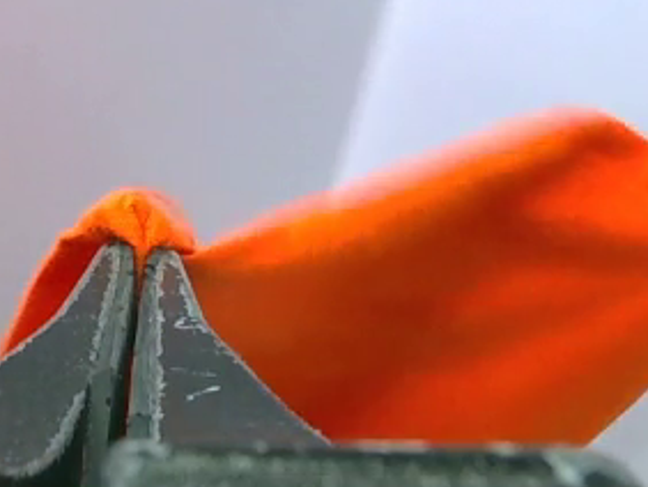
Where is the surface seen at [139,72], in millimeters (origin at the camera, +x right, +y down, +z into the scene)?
(-178, -165, 843)

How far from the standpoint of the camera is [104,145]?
2.786 feet

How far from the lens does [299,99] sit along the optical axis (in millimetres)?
1029

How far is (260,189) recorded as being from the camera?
3.441 feet

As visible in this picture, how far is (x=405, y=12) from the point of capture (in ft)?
3.42

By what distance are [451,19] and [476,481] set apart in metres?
1.01

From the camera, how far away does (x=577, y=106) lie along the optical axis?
92.9 cm

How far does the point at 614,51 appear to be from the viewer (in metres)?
0.90

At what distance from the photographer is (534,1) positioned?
943 mm

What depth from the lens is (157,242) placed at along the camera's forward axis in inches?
5.64

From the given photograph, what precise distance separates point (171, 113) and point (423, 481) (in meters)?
0.89

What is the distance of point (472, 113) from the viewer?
3.292 feet

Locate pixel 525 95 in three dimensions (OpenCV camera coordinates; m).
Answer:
(0.205, -0.155, 0.962)

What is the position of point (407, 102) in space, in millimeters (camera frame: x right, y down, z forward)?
(94, -164, 1053)
